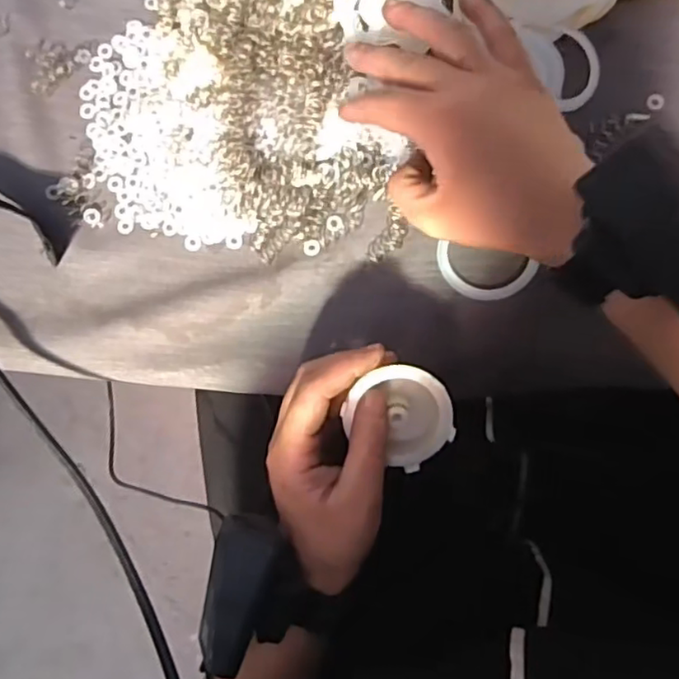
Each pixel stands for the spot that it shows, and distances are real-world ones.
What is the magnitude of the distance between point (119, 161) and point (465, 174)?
8.30 inches

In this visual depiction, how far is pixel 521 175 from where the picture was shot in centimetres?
25.9

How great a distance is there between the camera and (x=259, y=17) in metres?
0.332

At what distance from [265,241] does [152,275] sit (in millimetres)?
70

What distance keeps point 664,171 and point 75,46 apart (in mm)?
335

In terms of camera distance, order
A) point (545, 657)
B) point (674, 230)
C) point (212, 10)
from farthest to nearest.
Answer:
point (545, 657), point (212, 10), point (674, 230)

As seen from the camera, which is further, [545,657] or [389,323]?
[545,657]

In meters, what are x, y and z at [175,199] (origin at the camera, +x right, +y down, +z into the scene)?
(-0.096, -0.082, 0.358)

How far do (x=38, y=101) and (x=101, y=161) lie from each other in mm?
53

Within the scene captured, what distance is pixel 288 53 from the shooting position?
0.338m

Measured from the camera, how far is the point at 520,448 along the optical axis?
56.7cm

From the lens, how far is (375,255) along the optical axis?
1.169 feet

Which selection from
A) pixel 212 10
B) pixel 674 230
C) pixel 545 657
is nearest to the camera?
pixel 674 230

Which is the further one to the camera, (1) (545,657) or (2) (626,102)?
(1) (545,657)

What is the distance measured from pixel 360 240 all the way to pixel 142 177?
0.442 feet

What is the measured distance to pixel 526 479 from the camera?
1.835ft

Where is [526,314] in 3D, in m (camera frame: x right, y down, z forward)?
(0.103, -0.015, 0.342)

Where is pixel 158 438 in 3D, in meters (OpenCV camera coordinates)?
(-0.310, 0.167, 1.070)

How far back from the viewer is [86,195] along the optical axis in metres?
0.359

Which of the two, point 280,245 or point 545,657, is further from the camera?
point 545,657

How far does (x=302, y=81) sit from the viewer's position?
34.3cm

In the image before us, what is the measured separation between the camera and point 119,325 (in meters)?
0.355

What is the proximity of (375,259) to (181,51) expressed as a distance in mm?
164
